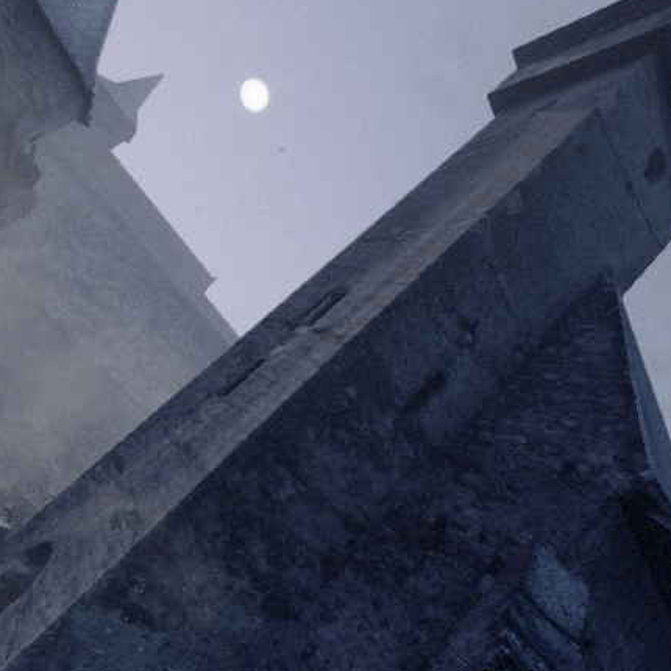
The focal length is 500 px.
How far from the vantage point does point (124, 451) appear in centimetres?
782

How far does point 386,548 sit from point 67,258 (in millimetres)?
23442

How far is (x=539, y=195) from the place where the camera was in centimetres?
771

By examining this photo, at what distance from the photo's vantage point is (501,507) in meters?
5.96

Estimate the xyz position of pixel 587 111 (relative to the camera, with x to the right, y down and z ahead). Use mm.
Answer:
(3963, -3455, 8234)

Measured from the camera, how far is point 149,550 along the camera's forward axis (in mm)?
5328

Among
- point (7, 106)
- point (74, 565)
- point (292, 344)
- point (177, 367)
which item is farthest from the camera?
point (177, 367)

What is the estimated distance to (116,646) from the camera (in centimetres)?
523

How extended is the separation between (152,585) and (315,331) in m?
3.87

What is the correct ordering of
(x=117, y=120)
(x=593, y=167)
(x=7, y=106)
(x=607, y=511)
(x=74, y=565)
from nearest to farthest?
1. (x=607, y=511)
2. (x=74, y=565)
3. (x=593, y=167)
4. (x=7, y=106)
5. (x=117, y=120)

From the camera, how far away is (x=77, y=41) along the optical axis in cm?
1114

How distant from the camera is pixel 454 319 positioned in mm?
7149

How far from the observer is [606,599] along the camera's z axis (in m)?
5.54

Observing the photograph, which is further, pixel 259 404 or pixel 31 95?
pixel 31 95

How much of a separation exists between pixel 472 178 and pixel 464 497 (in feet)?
17.7

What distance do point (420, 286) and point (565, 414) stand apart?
2631 millimetres

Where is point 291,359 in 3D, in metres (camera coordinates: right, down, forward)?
(-0.61, 0.37, 6.96)

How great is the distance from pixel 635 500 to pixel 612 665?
2.54m

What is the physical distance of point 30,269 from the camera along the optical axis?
22564mm

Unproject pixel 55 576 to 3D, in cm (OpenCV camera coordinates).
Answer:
(-333, 288, 571)

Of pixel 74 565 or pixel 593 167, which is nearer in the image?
pixel 74 565

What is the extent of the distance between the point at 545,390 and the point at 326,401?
11.0 ft
